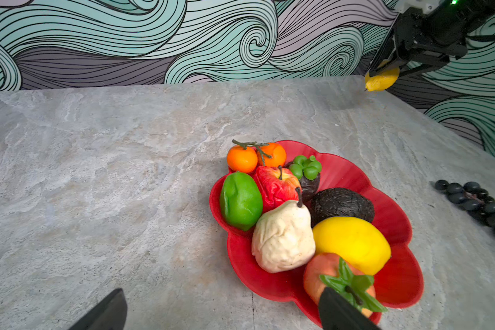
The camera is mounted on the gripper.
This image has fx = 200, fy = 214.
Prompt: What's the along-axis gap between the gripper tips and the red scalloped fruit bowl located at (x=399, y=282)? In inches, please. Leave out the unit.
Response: 3.3

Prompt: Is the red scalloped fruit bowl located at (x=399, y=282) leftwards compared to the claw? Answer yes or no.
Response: no

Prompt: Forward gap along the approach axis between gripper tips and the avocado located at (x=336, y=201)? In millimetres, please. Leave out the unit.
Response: 161

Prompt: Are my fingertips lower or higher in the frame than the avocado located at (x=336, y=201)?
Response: lower

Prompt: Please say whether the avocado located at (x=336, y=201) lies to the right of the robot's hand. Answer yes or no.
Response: yes

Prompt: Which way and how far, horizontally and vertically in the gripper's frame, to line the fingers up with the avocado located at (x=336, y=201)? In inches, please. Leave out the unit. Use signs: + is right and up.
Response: (6.0, -2.1)

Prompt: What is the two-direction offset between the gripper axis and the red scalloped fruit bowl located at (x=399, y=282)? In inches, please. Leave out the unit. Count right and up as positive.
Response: (7.6, -3.9)

